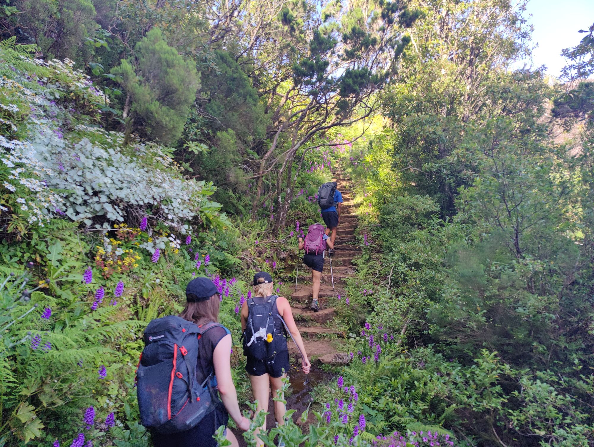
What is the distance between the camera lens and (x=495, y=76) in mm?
9078

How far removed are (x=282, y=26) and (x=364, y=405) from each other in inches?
348

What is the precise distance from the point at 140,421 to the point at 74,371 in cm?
76

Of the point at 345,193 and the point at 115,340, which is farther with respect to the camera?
the point at 345,193

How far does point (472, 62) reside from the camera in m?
9.60

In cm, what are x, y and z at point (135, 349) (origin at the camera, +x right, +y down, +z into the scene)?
(-178, 139, 390)

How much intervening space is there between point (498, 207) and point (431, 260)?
2018 mm

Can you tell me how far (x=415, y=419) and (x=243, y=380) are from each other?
6.97 feet

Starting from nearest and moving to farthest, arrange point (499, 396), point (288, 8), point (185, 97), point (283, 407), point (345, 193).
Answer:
1. point (283, 407)
2. point (499, 396)
3. point (185, 97)
4. point (288, 8)
5. point (345, 193)

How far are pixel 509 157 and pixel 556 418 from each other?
9.89 ft

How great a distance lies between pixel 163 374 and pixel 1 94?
3622mm

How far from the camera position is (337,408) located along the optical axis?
3143 millimetres

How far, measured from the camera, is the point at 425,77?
368 inches

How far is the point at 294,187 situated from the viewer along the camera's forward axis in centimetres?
1132

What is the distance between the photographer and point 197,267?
559cm

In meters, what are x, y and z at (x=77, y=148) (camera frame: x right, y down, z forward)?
(-2.69, -0.92, 4.34)

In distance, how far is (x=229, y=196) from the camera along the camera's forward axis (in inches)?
321

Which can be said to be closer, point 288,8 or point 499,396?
point 499,396

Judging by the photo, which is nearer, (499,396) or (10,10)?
(499,396)

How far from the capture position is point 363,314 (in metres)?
6.45

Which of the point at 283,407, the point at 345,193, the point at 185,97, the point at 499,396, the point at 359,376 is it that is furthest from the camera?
the point at 345,193

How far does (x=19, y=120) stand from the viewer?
3852mm

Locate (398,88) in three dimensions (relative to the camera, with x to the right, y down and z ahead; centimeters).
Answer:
(278, -371, 971)
